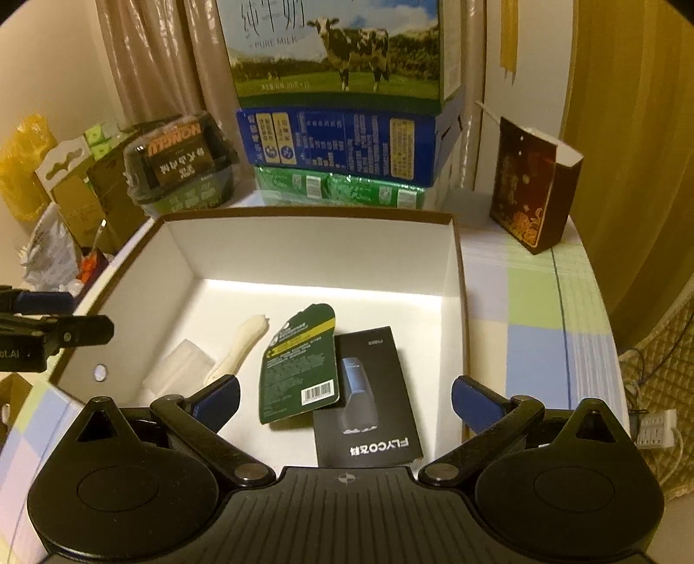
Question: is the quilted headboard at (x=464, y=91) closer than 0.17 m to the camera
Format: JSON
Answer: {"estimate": null}

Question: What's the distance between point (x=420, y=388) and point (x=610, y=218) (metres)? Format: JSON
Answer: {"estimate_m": 0.519}

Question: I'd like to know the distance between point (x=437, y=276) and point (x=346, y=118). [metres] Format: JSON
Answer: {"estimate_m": 0.207}

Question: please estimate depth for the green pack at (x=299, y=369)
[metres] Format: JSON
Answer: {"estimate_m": 0.275}

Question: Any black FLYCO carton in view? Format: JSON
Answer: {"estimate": true}

